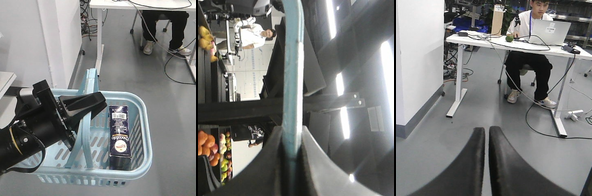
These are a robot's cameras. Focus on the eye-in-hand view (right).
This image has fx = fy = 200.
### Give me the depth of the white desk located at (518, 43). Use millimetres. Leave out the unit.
1837

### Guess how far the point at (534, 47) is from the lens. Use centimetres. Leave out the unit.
172.0

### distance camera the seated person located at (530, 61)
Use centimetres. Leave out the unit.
213.3

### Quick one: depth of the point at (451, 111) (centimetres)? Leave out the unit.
195.6

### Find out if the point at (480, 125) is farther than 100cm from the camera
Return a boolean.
true

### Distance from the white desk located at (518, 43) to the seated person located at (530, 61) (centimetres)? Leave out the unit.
35.8

